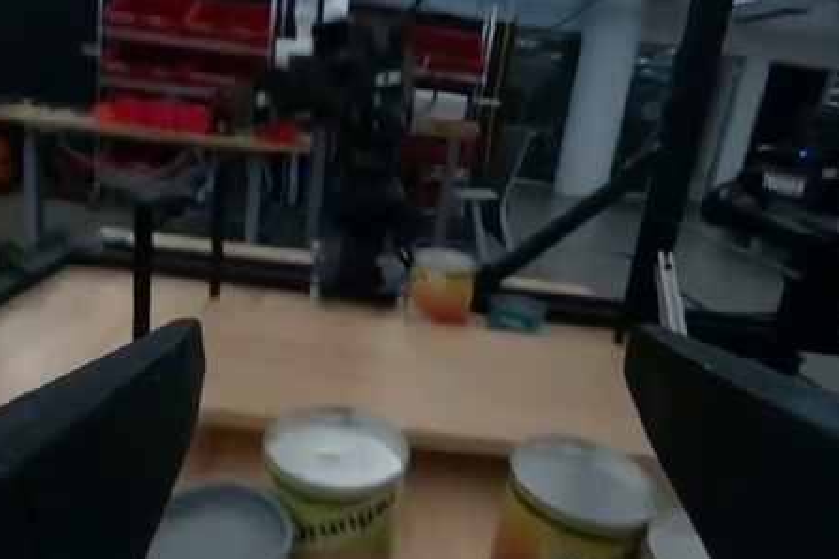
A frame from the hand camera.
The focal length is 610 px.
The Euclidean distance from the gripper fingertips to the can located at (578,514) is 188 mm.
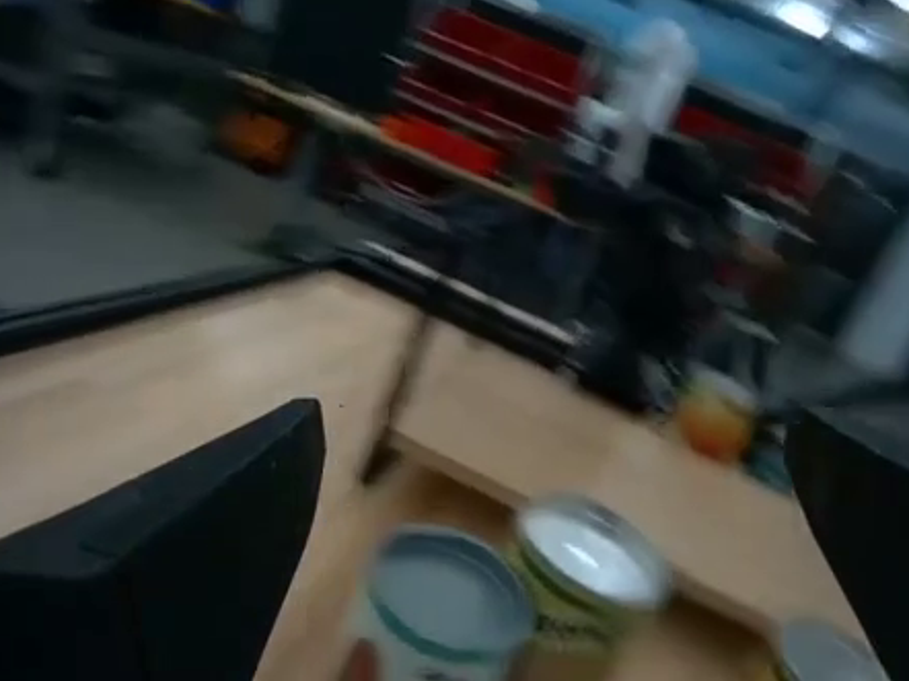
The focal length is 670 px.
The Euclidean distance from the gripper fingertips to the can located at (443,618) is 157 mm.
